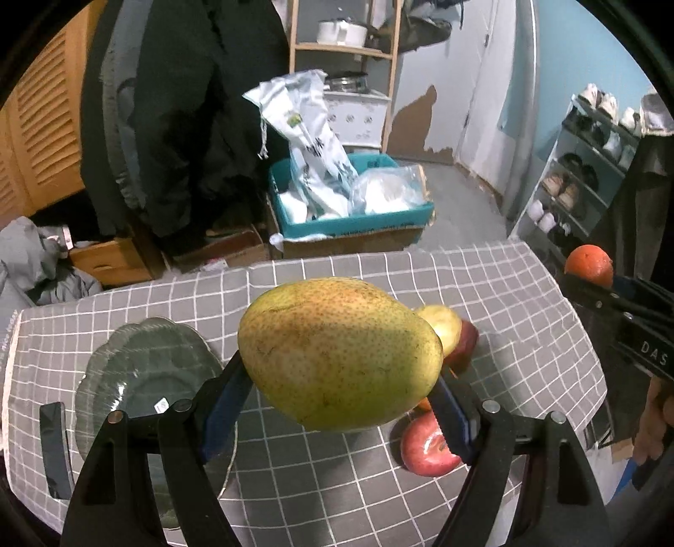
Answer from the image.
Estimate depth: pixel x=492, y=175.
I'd estimate 57 inches.
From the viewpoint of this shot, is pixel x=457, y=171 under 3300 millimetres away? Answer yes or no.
yes
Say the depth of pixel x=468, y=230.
Close to 45 inches.
